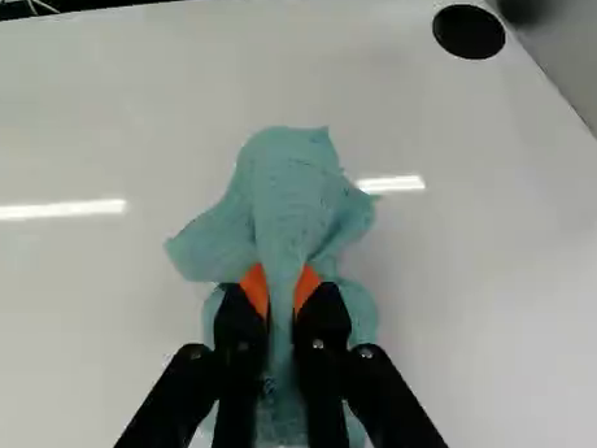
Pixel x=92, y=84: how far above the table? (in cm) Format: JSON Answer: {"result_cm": 0.0}
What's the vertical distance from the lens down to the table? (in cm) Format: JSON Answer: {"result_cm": 29.1}
